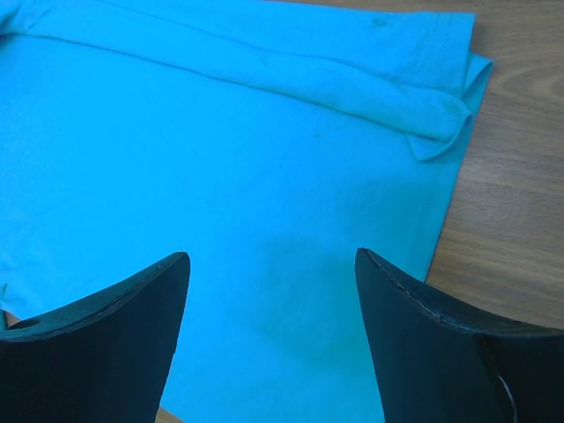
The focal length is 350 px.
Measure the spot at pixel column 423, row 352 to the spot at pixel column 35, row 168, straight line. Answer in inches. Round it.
around 16 inches
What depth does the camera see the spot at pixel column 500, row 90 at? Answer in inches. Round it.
around 8 inches
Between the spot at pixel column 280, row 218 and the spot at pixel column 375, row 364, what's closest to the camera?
the spot at pixel column 375, row 364
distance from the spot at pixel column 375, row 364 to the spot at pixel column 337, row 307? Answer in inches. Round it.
around 5 inches
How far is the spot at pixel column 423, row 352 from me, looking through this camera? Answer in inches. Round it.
around 3 inches
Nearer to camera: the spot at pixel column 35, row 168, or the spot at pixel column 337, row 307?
the spot at pixel column 337, row 307
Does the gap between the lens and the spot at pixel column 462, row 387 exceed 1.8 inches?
yes
